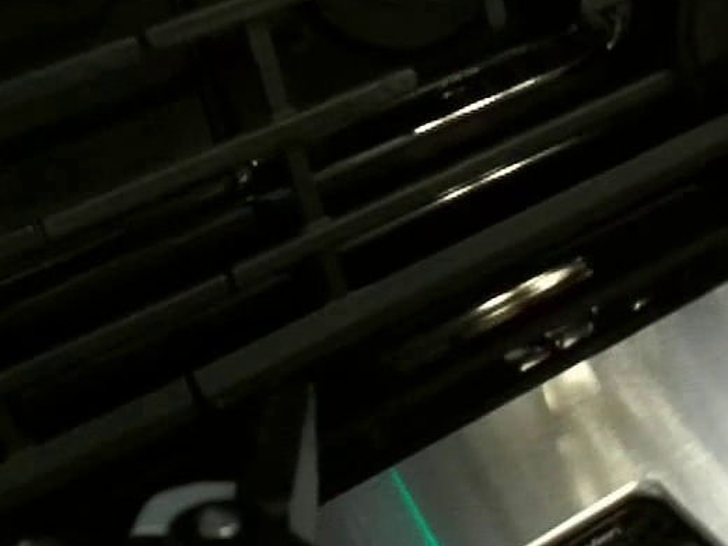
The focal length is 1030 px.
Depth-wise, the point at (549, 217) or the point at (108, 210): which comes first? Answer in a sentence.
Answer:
The point at (549, 217) and the point at (108, 210) differ in depth, and the closer of them is the point at (108, 210).
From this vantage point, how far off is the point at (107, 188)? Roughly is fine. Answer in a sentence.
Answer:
The range from the camera to the point at (107, 188) is 39 cm.
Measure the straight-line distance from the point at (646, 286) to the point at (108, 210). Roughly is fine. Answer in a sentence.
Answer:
The vector from the point at (646, 286) to the point at (108, 210) has a length of 26 cm.
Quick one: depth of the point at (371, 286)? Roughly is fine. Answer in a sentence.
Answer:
By my estimate, the point at (371, 286) is 46 cm from the camera.
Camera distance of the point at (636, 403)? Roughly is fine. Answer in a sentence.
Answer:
Relative to the camera, the point at (636, 403) sits at a depth of 39 cm.
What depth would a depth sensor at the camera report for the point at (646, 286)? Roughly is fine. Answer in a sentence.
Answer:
From the viewpoint of this photo, the point at (646, 286) is 50 cm away.
